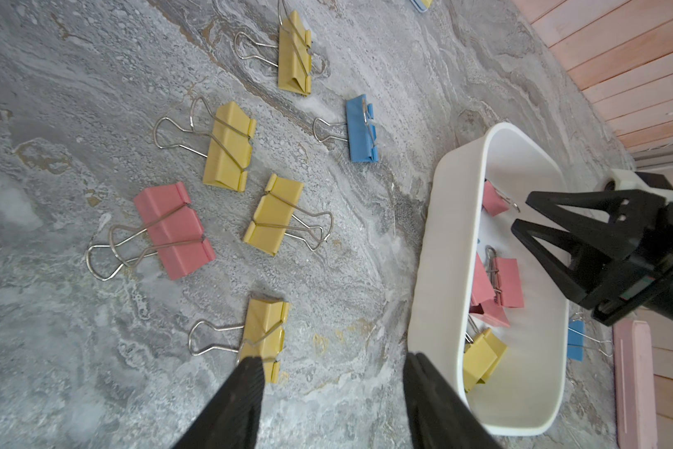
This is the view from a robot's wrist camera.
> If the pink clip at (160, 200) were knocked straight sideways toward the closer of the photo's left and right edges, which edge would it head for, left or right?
Left.
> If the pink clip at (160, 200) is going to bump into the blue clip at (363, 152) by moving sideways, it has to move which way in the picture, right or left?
Right.
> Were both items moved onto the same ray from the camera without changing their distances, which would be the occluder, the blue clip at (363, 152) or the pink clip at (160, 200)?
The pink clip.
